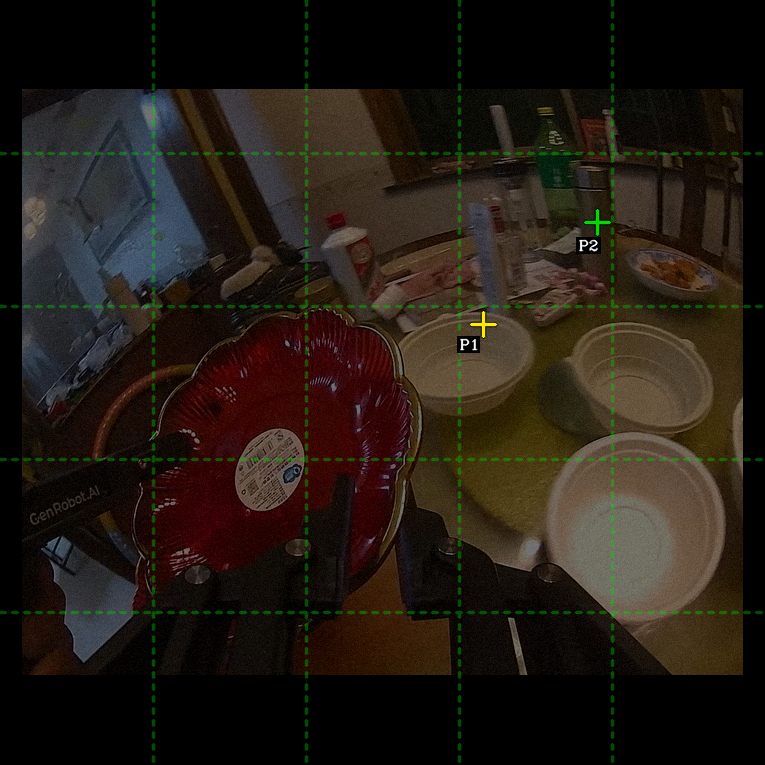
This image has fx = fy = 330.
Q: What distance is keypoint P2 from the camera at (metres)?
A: 0.386 m
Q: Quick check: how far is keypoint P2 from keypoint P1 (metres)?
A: 0.284 m
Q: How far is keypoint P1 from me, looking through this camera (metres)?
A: 0.361 m
